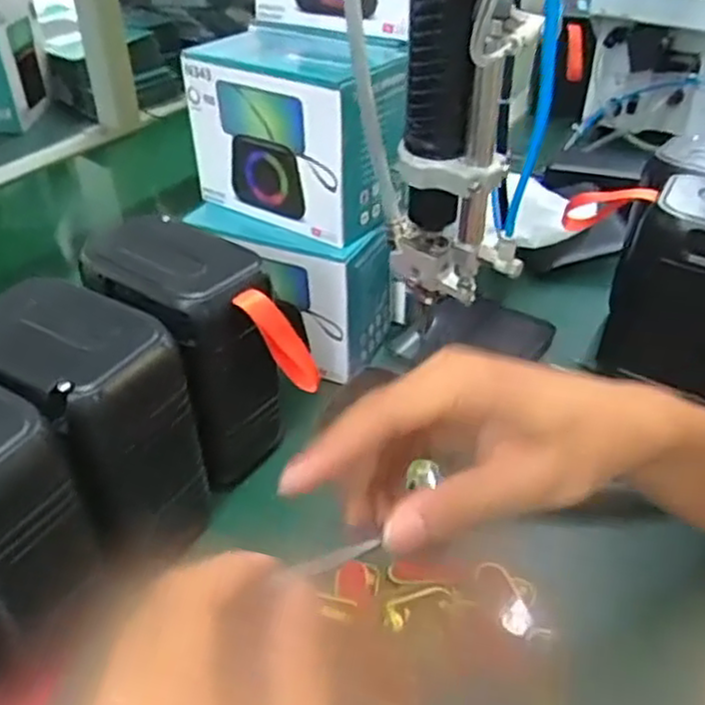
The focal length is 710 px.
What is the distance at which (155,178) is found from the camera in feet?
3.667

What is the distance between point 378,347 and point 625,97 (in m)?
0.546

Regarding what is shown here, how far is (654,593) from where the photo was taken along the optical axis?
0.426 m

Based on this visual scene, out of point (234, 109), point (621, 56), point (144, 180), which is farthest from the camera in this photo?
point (144, 180)

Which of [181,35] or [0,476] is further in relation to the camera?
[181,35]

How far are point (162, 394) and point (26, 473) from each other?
82mm

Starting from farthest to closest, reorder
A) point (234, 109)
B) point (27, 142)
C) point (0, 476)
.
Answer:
point (27, 142) > point (234, 109) > point (0, 476)

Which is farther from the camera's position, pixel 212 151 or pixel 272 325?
pixel 212 151

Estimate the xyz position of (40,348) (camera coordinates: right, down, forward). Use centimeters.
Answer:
(-16.2, -0.2, 37.0)

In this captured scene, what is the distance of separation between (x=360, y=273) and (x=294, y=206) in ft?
0.223

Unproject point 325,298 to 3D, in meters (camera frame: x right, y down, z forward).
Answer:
(-0.020, -0.040, 0.522)

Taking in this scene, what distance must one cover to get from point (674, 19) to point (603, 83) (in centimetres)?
12.1

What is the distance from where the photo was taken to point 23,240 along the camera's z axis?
3.453 ft

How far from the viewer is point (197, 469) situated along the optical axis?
42.2 centimetres

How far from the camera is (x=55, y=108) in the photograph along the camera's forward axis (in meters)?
1.094

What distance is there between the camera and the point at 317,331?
0.543m

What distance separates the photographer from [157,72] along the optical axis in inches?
41.66

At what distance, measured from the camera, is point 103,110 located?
100.1 centimetres

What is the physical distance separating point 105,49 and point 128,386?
2.468 ft

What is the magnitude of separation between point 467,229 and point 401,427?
12.0 cm

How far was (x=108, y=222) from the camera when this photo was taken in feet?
3.676

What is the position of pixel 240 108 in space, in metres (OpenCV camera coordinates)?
(-0.078, -0.170, 0.498)

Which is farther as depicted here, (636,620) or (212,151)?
(212,151)
